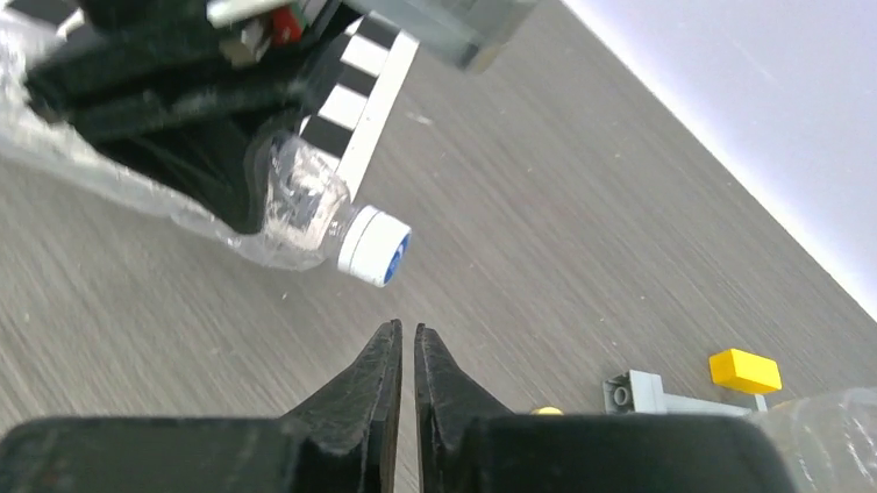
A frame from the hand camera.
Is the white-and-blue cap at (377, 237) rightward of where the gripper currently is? No
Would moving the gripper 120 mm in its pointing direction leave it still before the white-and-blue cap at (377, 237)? No
